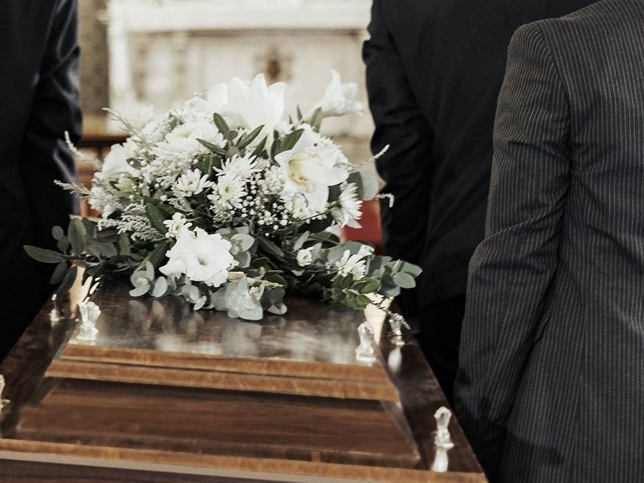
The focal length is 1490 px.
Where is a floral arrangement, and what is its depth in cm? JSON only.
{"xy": [232, 205], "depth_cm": 213.3}
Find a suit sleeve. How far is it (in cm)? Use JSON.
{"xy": [514, 241], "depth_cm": 219.8}
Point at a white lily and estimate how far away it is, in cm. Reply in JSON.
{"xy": [250, 103], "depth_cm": 228.8}
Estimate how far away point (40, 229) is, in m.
2.888
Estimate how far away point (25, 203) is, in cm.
285.5
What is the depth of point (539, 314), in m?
2.249
